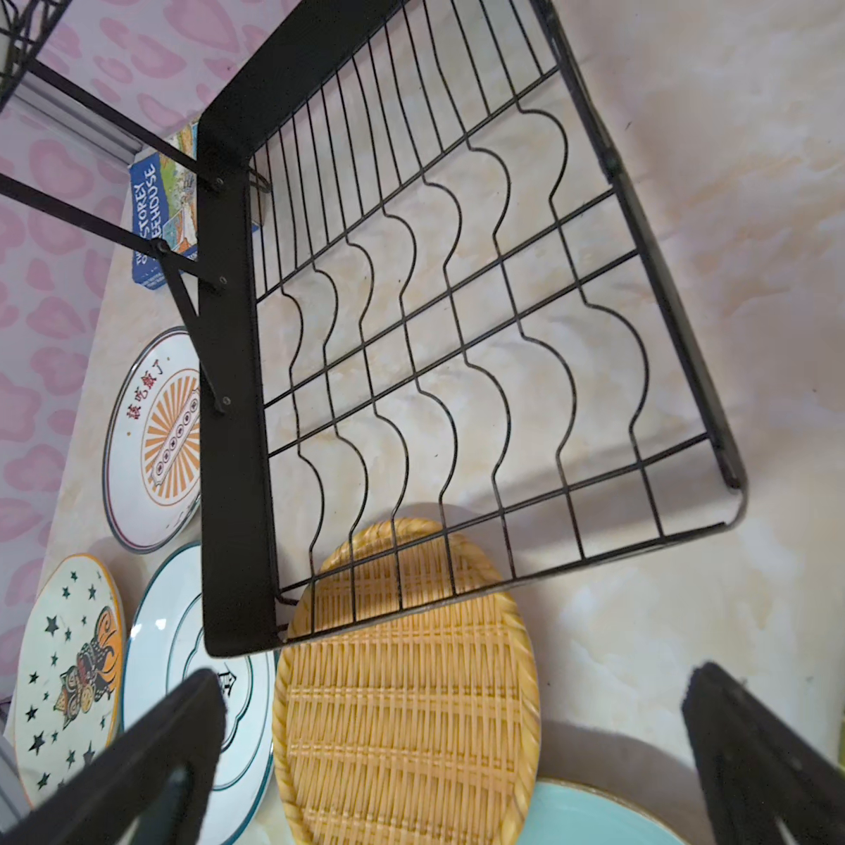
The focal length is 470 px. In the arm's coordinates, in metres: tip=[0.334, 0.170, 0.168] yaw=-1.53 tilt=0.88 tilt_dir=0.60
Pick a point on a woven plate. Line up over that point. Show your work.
Woven plate: pixel (404, 729)
Where the gripper would land: (627, 610)
Error right in the image ~ -0.120 m
Error up in the image ~ -0.063 m
Image right, in the arm's axes = (cos(yaw), sin(yaw)) = (cos(-1.53), sin(-1.53)) = (0.041, -0.999)
Image up, in the arm's axes = (-sin(yaw), cos(yaw)) = (0.999, 0.041)
Move = error right * image right + error up * image up = -0.120 * (0.041, -0.999) + (-0.063) * (0.999, 0.041) = (-0.068, 0.117) m
Goal = tip + move = (0.334, 0.170) + (-0.068, 0.117) = (0.266, 0.287) m
Length of the move = sqrt((-0.068)**2 + 0.117**2) = 0.135 m
Lined up before the move (within 0.02 m)? 0.135 >= 0.02, so no
